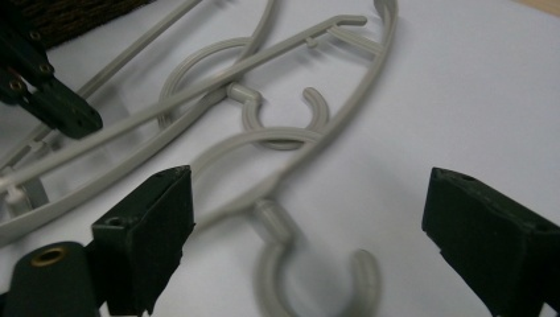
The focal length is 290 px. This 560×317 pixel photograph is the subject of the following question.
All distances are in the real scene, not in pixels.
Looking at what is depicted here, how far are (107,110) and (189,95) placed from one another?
76 millimetres

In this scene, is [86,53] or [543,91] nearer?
[543,91]

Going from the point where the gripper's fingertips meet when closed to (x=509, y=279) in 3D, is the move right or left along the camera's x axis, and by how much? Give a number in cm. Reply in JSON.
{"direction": "right", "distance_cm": 4.3}

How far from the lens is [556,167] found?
18.1cm

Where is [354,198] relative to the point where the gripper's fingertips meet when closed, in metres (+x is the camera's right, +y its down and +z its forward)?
(0.038, 0.019, 0.068)

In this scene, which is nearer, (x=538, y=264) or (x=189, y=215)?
(x=538, y=264)

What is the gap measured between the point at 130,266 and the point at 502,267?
0.277ft

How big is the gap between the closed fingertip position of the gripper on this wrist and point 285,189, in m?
0.077

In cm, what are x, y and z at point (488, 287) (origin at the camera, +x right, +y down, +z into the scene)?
(5.2, 3.2, 7.0)

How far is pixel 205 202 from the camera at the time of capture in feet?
0.617

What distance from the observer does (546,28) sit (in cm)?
25.1

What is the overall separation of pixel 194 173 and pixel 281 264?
86 mm

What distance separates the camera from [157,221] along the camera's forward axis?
0.071m

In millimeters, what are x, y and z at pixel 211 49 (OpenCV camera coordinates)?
(-60, -97, 255)

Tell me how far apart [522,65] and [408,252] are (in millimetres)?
191

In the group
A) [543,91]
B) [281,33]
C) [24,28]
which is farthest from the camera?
[281,33]

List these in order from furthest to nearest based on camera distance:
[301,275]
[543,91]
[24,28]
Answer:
[543,91] > [24,28] > [301,275]

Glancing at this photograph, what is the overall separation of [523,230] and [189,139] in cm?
19.9

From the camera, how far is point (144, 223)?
0.066 metres

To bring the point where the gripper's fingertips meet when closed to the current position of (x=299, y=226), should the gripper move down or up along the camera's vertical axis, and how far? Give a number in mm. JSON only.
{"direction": "down", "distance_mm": 35}

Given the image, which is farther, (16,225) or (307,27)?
(307,27)

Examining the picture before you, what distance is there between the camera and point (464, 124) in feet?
0.670

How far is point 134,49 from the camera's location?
0.841 ft

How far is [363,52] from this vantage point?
0.835 feet

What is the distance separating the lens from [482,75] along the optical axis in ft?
0.746

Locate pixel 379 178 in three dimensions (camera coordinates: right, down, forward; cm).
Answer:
(6.5, 1.3, 18.7)

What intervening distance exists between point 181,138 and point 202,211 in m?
0.066
